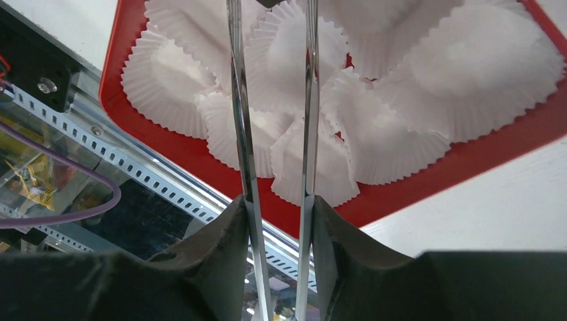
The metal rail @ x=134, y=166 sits 13 inches from the camera.
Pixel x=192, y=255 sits 3 inches from the camera.
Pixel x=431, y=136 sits 7 inches from the camera.
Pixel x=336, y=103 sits 7 inches from the camera.
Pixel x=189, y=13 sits 7 inches from the camera.
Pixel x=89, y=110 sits 11 inches from the camera.
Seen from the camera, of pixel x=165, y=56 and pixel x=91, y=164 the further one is pixel x=91, y=164.
